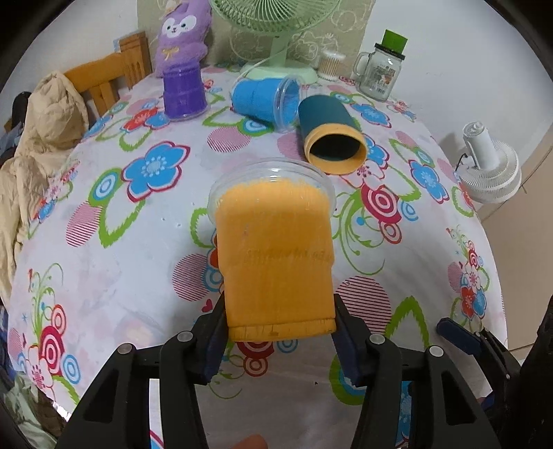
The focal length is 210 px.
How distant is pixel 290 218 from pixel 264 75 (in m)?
0.407

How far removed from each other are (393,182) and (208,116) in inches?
10.47

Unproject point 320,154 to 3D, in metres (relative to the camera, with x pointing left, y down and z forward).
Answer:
(-0.048, -0.100, 0.227)

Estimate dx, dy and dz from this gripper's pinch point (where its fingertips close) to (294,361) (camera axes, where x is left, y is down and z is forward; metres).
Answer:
(-0.011, 0.050, 0.002)

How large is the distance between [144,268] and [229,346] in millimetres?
93

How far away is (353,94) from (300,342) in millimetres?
477

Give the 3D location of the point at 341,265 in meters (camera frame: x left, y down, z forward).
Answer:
(-0.052, 0.020, 0.172)

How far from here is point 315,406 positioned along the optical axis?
11.7cm

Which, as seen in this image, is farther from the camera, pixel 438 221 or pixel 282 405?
pixel 438 221

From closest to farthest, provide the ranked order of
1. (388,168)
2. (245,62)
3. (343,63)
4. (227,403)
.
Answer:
(227,403)
(388,168)
(343,63)
(245,62)

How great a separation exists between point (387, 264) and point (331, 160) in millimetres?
129

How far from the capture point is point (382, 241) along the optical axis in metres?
0.188

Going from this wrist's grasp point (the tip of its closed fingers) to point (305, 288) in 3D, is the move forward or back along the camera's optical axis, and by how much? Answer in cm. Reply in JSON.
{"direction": "back", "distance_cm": 4.5}

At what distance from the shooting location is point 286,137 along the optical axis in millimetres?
242

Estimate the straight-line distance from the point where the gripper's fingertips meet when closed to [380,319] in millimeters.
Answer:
92

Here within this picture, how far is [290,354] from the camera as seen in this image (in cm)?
13.5

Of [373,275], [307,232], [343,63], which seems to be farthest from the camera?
[343,63]

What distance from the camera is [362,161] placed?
8.07 inches

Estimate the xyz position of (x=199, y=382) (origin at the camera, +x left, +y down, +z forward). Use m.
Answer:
(0.028, 0.051, 0.060)

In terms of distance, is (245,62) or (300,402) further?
(245,62)

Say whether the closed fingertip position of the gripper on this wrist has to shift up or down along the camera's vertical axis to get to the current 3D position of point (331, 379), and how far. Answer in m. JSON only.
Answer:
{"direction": "down", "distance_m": 0.066}

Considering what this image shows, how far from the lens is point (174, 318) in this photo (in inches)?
5.33

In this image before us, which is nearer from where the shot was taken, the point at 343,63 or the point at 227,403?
the point at 227,403

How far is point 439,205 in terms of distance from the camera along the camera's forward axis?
0.757 ft

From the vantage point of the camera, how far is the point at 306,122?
206mm

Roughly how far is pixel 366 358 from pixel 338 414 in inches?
3.84

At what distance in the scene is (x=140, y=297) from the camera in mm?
137
